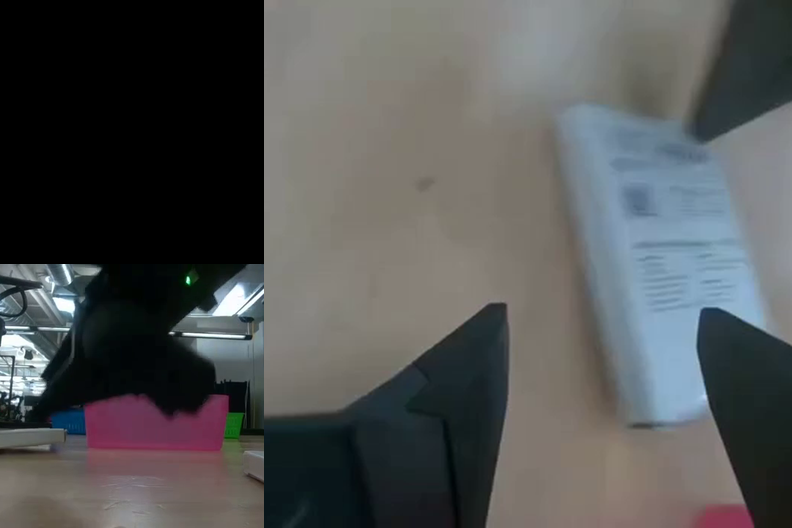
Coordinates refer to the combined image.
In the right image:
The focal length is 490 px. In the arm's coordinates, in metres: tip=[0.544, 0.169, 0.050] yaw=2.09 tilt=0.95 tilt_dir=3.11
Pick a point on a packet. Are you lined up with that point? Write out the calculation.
Packet: pixel (659, 288)
Spot straight below the gripper: (497, 368)
Offset right in the image: about 0.055 m
Offset up in the image: about 0.032 m
Image right, in the arm's axes = (cos(yaw), sin(yaw)) = (cos(2.09), sin(2.09)) = (-0.496, 0.868)
Image up, in the arm's axes = (-sin(yaw), cos(yaw)) = (-0.868, -0.496)
Move = offset right * image right + offset up * image up = 0.055 * (-0.496, 0.868) + 0.032 * (-0.868, -0.496) = (-0.055, 0.032) m
New position = tip + move = (0.544, 0.169) + (-0.055, 0.032) = (0.489, 0.201) m
Distance to move = sqrt((-0.055)^2 + 0.032^2) = 0.064 m
Lined up (within 0.02 m)? 0.064 >= 0.02, so no
